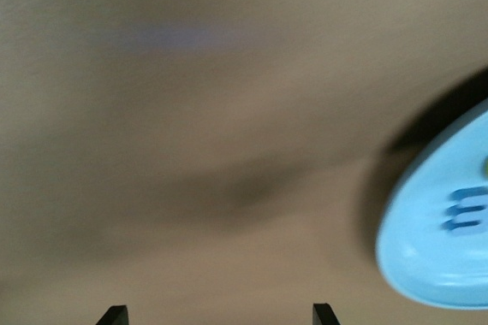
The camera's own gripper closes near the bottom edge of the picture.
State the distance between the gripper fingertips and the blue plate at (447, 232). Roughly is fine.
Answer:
16 centimetres
